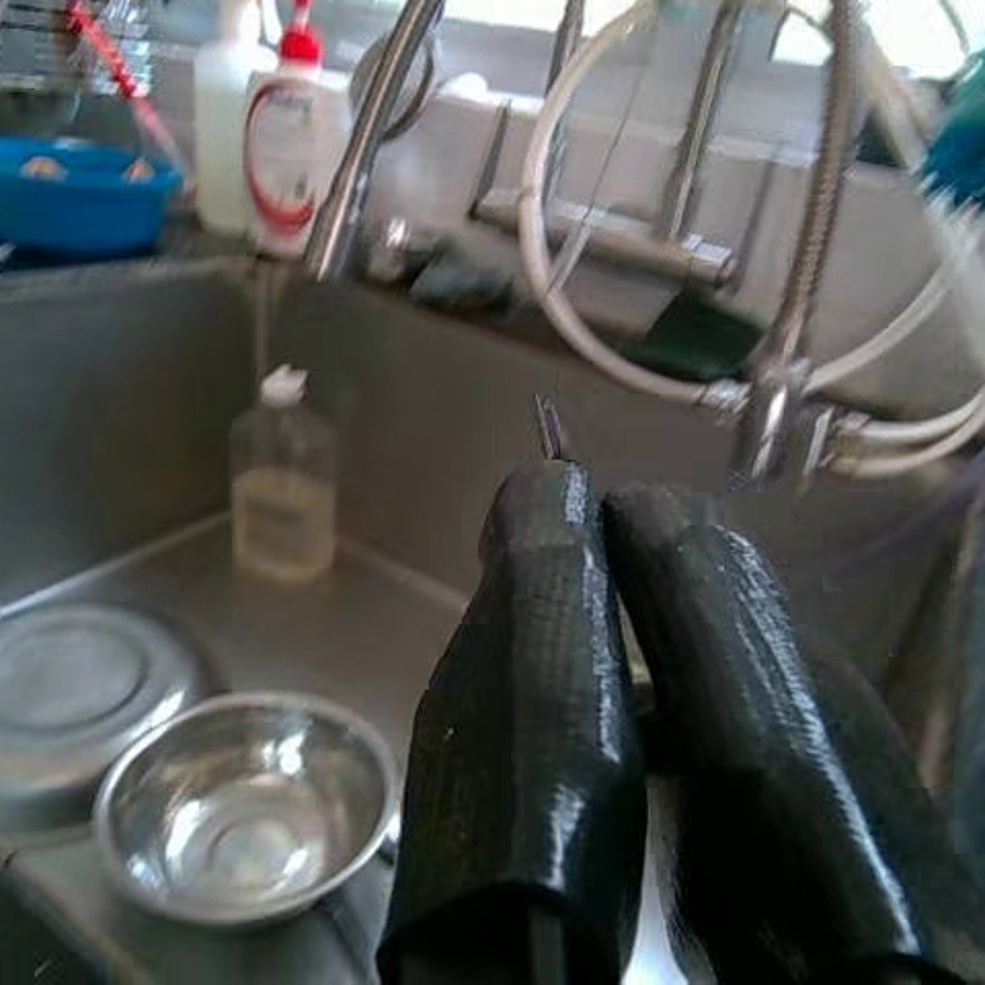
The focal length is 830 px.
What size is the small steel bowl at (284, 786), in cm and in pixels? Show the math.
Real size ≈ 14.9 cm
Edge pixels: (117, 887), (376, 732)
Size in the image = sqrt((376 - 117)^2 + (887 - 732)^2) = 302 px
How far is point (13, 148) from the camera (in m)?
0.624
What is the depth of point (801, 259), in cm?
34.0
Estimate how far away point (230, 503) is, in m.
0.711
